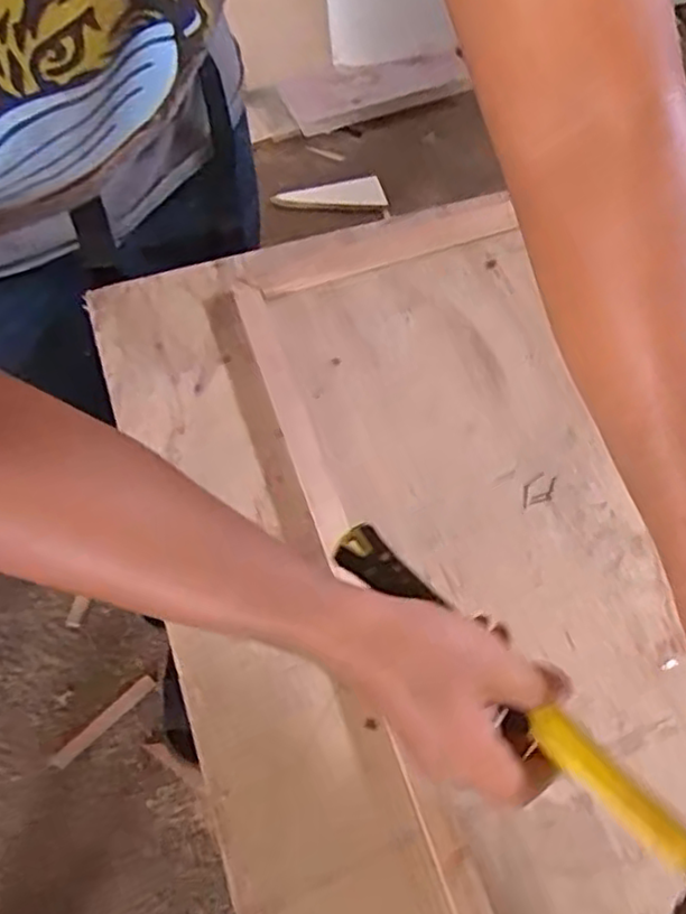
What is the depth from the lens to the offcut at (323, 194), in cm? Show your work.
Edges: (270, 198), (387, 198)
Physical size parallel to the image plane ≈ 26.8 cm
Size in the image = 387 - 270 = 117 px
Focal length ≈ 730 px
Distance = focal length * physical size / size in the image = 730 * 26.8 / 117 = 167.2 cm
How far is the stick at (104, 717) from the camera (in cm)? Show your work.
Edges: (53, 767), (153, 678)
Physical size parallel to the image plane ≈ 22.1 cm
Size in the image = sqrt((153 - 53)^2 + (767 - 678)^2) = 134 px
Distance = focal length * physical size / size in the image = 730 * 22.1 / 134 = 120.4 cm
